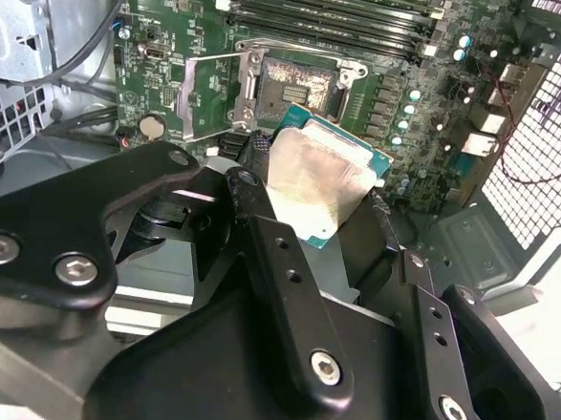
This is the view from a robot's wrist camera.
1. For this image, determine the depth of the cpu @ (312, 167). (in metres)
0.141
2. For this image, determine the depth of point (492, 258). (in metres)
0.261
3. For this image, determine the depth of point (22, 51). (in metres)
0.211
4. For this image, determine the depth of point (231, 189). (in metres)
0.105
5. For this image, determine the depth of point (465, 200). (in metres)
0.323
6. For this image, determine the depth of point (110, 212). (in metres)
0.076
